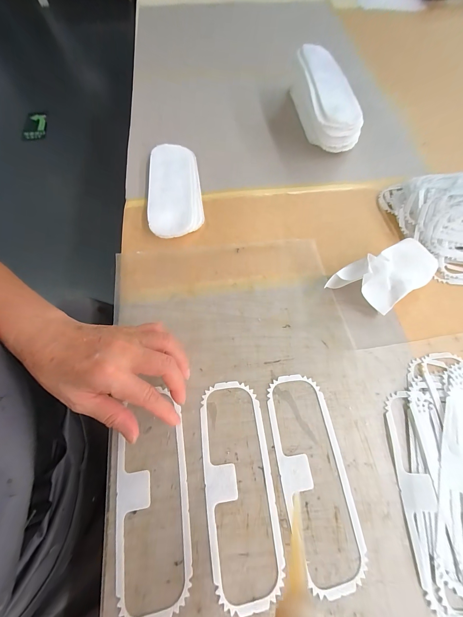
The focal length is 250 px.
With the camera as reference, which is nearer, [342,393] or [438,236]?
[342,393]

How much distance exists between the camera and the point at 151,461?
26.1 cm

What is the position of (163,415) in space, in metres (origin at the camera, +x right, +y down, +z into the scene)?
(-0.063, 0.099, 0.230)

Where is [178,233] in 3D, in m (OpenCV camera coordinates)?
(-0.078, -0.111, 0.366)

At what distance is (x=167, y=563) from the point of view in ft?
0.751

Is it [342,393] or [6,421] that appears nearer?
[6,421]

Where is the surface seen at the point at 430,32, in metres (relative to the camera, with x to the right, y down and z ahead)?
(0.627, -0.874, 0.783)

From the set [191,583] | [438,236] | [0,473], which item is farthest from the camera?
[438,236]

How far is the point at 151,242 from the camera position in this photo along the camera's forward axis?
36.5 cm

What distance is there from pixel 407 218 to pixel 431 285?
10.9 centimetres

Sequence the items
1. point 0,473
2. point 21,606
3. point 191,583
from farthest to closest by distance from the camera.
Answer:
point 21,606, point 191,583, point 0,473

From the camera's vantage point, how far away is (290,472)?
26.0 centimetres

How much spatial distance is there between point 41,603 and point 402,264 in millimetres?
583

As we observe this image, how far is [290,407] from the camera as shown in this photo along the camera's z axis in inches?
11.25

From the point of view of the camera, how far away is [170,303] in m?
0.333

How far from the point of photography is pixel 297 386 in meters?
0.295

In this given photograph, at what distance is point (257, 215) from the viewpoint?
15.34 inches

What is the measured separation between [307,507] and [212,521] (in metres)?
0.095

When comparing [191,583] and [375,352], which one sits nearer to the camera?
[191,583]

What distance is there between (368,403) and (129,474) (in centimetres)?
27.4

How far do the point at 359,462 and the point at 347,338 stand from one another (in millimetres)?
138

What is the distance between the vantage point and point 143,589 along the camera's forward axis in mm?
221

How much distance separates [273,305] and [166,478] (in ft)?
0.761
